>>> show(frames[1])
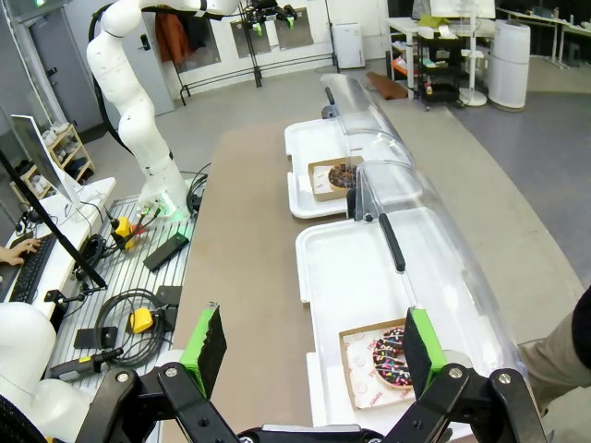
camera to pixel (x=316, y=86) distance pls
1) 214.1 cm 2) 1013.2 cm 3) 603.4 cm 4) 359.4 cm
4) 359.4 cm
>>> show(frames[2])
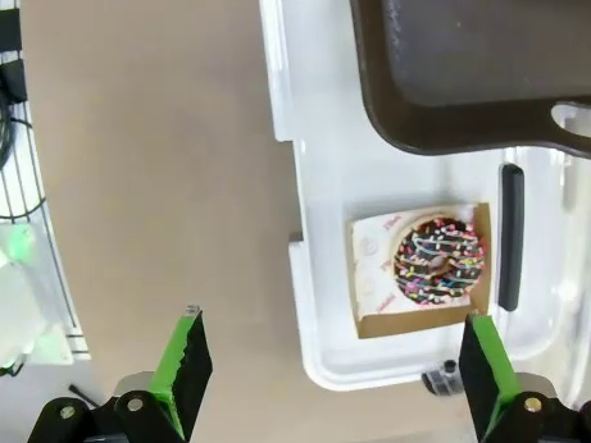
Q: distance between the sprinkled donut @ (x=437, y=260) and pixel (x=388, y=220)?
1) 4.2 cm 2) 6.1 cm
2) 6.1 cm
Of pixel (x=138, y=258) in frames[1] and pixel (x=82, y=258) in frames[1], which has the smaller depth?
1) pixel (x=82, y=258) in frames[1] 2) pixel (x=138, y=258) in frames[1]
1) pixel (x=82, y=258) in frames[1]
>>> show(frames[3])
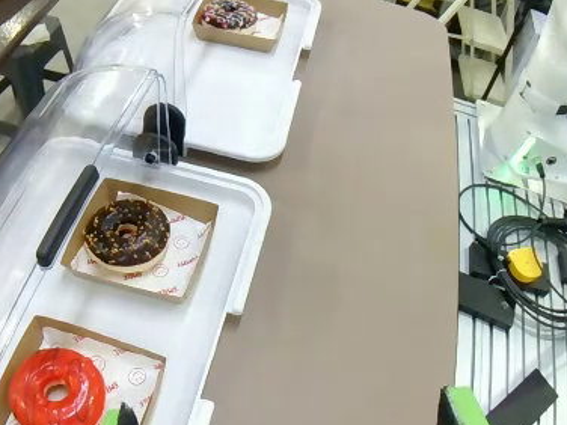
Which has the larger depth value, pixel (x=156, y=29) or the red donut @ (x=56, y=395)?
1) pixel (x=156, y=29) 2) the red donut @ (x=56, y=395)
1) pixel (x=156, y=29)
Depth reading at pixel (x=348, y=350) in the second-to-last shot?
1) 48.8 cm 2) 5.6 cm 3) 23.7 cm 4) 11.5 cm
1) 48.8 cm
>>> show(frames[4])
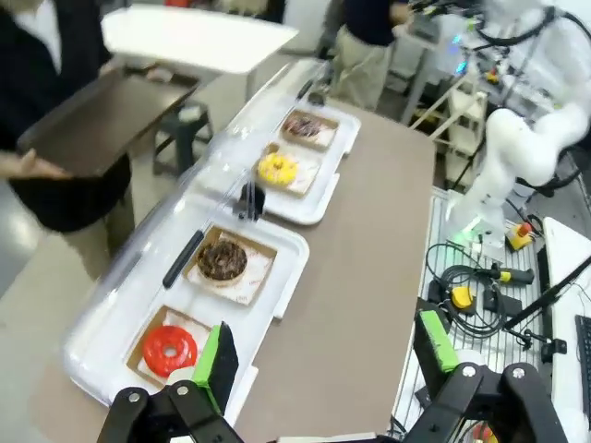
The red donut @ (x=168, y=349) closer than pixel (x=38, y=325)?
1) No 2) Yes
2) Yes
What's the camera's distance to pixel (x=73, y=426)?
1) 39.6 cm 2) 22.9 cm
1) 39.6 cm
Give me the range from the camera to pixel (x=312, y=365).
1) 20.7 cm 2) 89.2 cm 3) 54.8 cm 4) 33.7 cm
3) 54.8 cm
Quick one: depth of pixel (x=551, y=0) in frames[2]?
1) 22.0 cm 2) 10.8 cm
1) 22.0 cm
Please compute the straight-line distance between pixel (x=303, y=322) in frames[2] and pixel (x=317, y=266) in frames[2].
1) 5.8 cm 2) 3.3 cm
1) 5.8 cm
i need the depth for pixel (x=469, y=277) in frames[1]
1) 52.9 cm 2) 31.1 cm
1) 52.9 cm
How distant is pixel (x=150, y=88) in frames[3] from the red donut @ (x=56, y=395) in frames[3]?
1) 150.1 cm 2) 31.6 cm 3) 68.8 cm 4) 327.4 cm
2) 31.6 cm
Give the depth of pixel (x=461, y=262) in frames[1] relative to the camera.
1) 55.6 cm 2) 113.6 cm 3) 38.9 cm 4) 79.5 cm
1) 55.6 cm
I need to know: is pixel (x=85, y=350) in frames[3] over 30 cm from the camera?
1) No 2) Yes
2) Yes
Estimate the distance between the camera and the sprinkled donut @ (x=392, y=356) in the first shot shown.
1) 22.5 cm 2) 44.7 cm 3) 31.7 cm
2) 44.7 cm
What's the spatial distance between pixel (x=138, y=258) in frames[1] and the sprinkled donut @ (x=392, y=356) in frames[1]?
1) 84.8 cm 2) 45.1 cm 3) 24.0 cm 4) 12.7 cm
1) 84.8 cm
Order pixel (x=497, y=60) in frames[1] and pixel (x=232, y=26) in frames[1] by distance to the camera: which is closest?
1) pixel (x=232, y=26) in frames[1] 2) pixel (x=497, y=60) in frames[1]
2) pixel (x=497, y=60) in frames[1]
